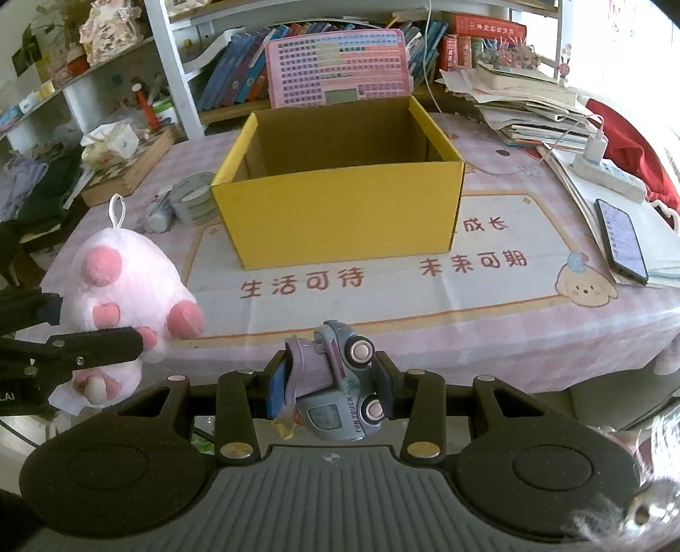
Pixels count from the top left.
camera-to-spot at (x=311, y=222) distance: 0.31m.
range to the spot at (x=362, y=263): 0.35m.
lens-to-spot at (x=190, y=201) distance: 0.41m.
the spot at (x=233, y=33) compared to the spot at (x=285, y=138), nearer: The spot at (x=285, y=138).
straight-line distance the spot at (x=406, y=23) to the spot at (x=233, y=33): 0.43m.
nearer the camera, the spot at (x=406, y=23) or the spot at (x=122, y=91): The spot at (x=406, y=23).
